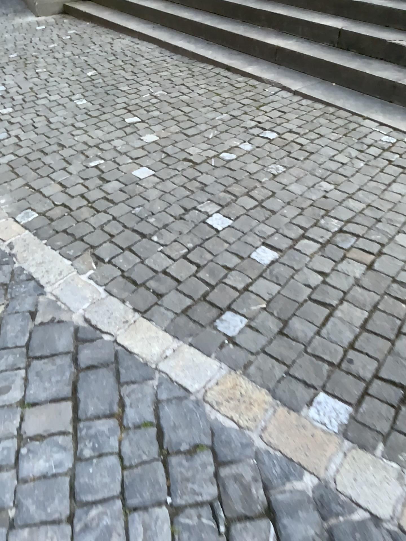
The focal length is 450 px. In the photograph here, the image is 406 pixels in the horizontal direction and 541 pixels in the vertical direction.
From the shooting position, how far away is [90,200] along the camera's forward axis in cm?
242

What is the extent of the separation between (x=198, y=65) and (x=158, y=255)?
9.16ft

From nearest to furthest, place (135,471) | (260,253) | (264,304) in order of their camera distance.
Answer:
(135,471) < (264,304) < (260,253)

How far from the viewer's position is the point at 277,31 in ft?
13.5

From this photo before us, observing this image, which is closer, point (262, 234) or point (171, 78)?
point (262, 234)

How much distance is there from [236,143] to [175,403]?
1.88 m

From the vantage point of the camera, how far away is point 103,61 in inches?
175

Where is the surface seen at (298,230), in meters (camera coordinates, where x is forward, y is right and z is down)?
(2.13, 0.45, -0.16)

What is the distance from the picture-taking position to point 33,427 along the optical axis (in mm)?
1394

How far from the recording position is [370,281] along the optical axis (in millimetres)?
1839

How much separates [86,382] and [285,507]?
2.42 ft

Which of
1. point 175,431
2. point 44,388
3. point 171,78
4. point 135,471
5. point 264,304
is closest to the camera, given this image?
point 135,471

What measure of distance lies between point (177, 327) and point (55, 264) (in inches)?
27.4

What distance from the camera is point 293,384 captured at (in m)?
1.50

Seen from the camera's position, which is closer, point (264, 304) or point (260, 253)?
point (264, 304)

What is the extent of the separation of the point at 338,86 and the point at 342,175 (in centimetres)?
129

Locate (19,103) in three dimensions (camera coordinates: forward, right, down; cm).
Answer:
(367, -148, -131)

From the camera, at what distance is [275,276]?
1.89 metres

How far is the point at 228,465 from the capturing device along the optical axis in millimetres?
1300

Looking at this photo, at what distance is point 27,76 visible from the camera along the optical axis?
4.24 meters

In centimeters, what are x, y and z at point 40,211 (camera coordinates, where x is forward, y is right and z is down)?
(239, -86, -28)

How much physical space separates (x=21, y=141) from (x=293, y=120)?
187 cm
